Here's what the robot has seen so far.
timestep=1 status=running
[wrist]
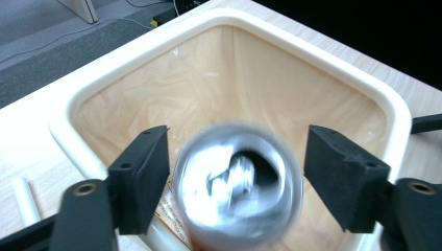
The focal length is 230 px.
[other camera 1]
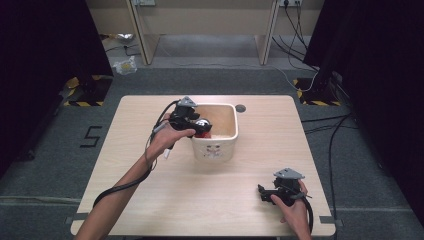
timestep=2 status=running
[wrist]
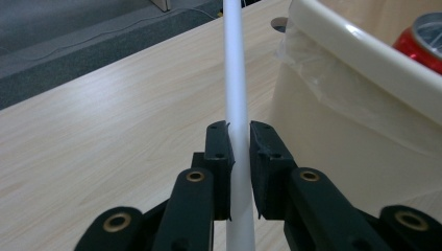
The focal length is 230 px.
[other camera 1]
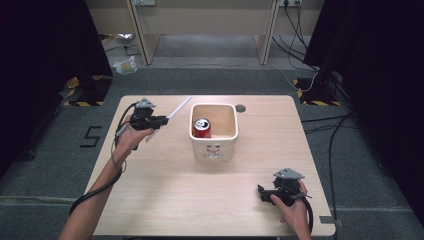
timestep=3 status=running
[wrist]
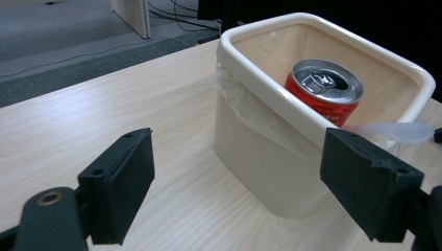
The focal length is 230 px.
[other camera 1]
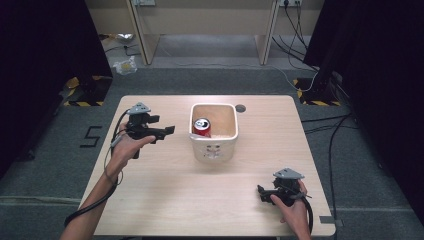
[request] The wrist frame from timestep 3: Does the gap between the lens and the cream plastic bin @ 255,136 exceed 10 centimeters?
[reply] yes
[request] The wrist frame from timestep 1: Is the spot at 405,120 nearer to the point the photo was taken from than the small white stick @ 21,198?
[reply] yes
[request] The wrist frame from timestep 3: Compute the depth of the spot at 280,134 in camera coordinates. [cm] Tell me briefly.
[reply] Somewhere near 17.9 centimeters.
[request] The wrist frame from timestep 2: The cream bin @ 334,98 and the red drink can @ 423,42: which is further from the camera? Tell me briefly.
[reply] the cream bin
